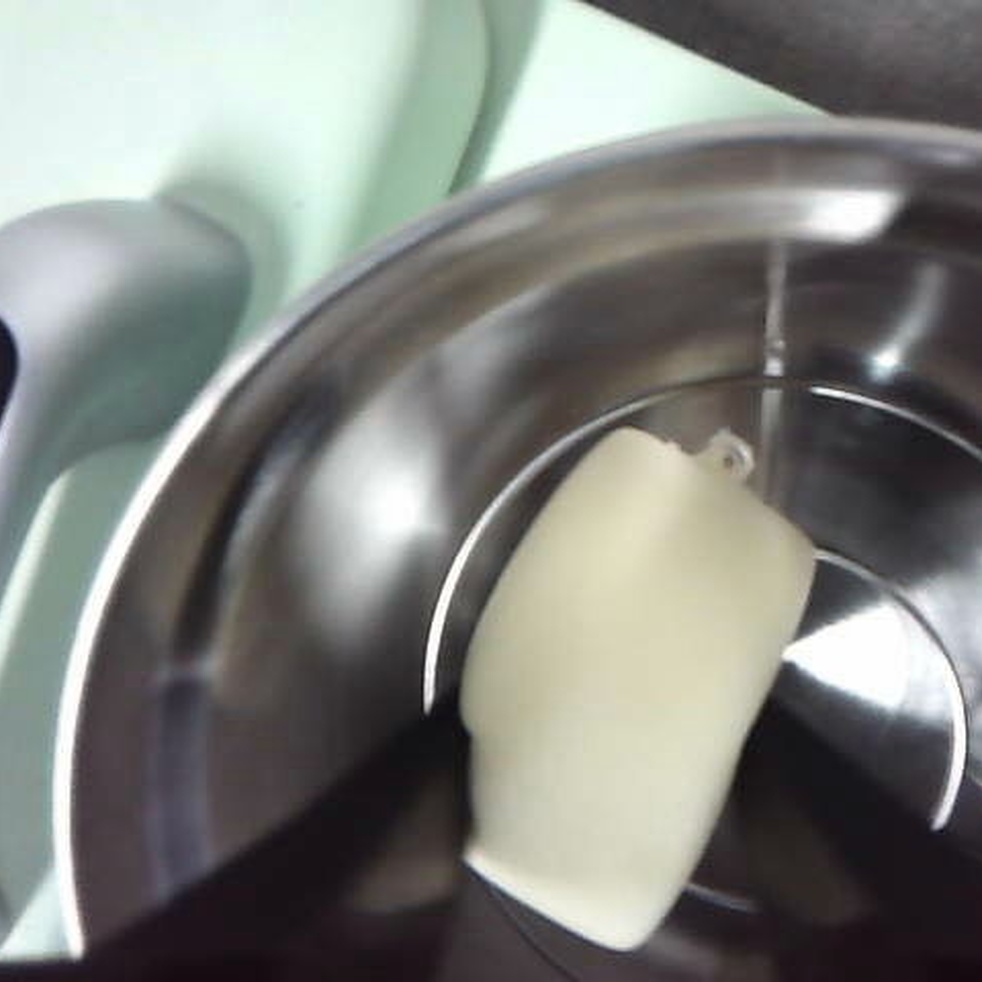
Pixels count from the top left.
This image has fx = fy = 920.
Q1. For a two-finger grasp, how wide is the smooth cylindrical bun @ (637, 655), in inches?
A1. Approximately 1.3 in.

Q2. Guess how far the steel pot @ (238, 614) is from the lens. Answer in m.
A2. Roughly 0.114 m from the viewpoint.

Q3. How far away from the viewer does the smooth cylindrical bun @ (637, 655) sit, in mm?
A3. Approximately 103 mm.

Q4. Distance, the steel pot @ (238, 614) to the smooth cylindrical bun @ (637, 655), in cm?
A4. That's roughly 5.0 cm.

